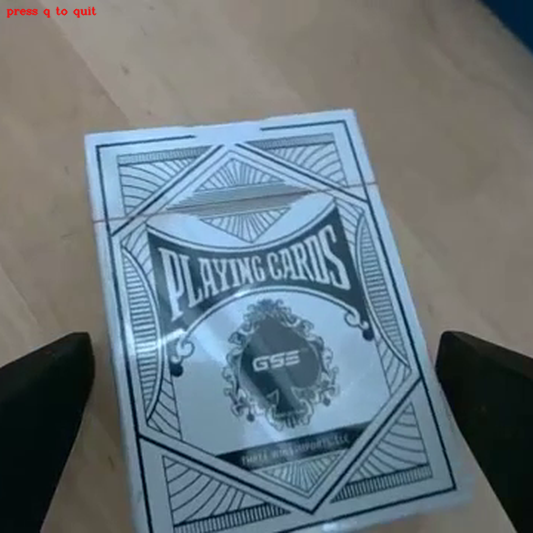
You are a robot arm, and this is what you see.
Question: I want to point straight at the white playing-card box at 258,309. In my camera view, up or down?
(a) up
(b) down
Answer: a

